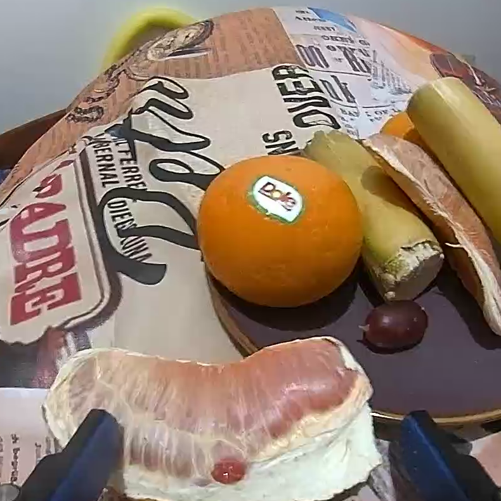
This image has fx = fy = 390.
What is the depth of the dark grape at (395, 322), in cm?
15.3
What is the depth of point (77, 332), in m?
0.158
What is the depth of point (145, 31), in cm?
99.0
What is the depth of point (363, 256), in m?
0.160
